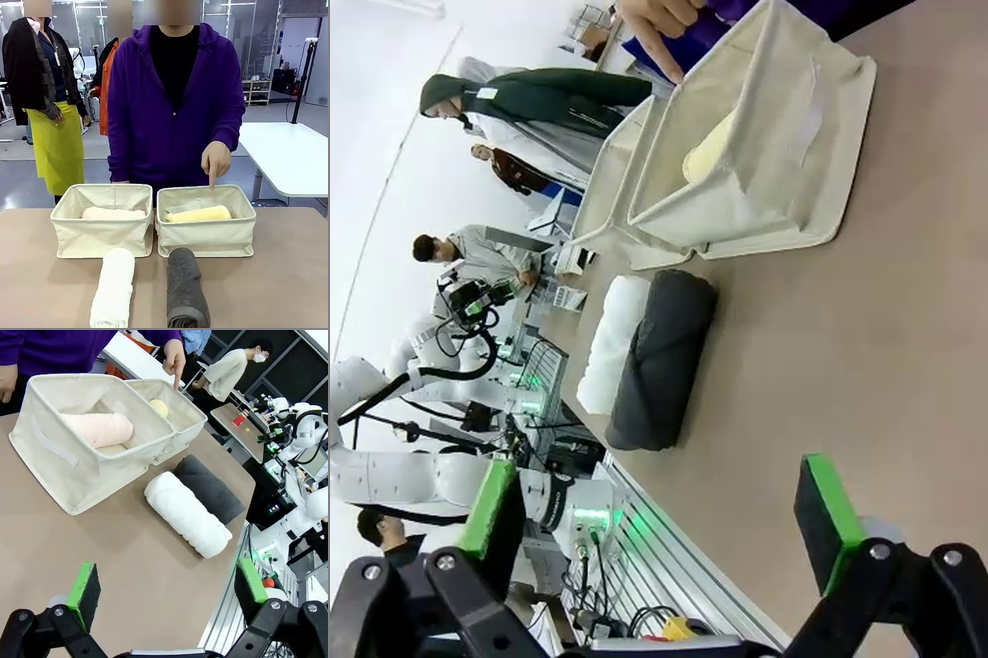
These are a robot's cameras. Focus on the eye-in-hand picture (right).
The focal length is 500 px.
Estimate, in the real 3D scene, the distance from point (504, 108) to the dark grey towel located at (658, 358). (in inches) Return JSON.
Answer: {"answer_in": 69.8}
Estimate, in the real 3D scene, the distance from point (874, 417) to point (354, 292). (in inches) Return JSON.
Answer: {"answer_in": 215.6}
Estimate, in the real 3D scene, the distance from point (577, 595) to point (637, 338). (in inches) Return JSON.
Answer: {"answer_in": 30.6}
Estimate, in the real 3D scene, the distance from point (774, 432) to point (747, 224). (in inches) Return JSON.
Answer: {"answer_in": 7.5}
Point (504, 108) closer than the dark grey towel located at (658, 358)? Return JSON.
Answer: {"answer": false}
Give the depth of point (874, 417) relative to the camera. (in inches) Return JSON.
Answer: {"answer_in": 12.9}
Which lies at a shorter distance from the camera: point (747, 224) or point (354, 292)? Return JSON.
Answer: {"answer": "point (747, 224)"}
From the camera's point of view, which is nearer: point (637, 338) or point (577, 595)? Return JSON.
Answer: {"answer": "point (637, 338)"}
